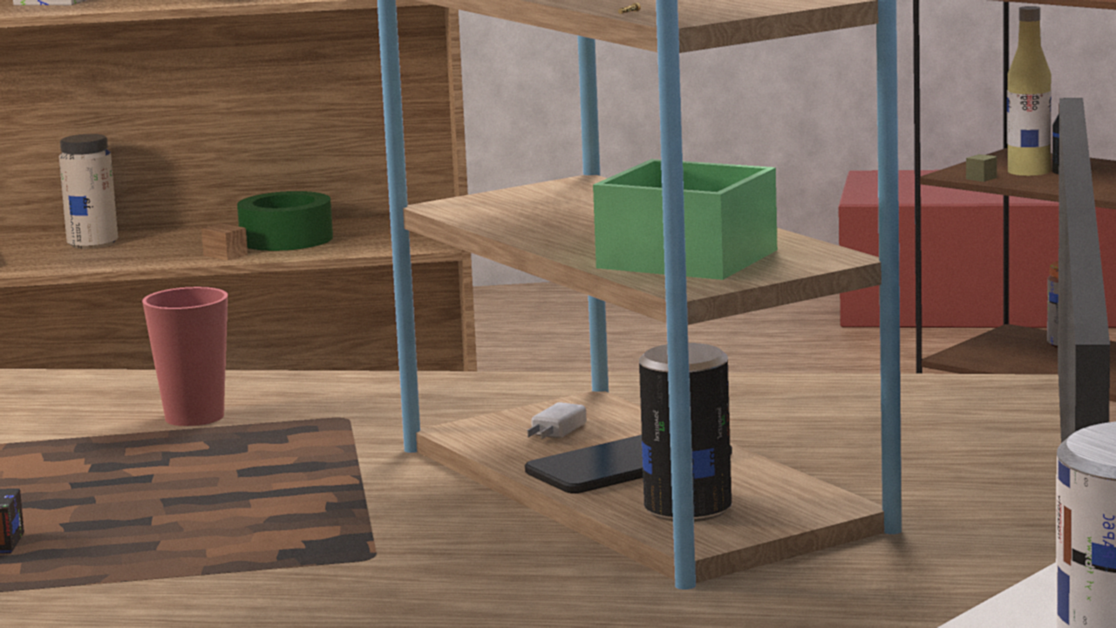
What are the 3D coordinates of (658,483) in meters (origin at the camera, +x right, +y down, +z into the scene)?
(0.075, 0.126, 2.025)

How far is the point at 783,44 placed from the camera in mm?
5467

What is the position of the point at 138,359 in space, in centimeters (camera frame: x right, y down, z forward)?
(-52.8, 5.8, 343.7)

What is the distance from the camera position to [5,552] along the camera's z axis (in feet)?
6.80

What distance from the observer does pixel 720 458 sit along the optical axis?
202.2 centimetres

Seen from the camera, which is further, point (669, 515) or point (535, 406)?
point (535, 406)

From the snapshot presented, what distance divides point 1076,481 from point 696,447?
0.89 meters

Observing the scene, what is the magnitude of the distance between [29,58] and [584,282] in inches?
59.77

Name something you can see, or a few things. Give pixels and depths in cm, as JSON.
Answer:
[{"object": "cup", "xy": [189, 352], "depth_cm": 235.1}, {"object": "charger", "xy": [558, 420], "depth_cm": 223.4}]

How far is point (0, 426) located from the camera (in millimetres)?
2399

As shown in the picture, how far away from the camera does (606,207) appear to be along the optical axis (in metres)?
1.98

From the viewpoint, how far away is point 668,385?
6.559 feet

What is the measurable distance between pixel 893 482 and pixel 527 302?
11.157ft

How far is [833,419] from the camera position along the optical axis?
2.31 m

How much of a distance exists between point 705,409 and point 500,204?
0.31m

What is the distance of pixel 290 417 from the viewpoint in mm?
2388

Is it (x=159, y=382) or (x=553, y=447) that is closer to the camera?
(x=553, y=447)

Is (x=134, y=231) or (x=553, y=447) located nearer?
(x=553, y=447)
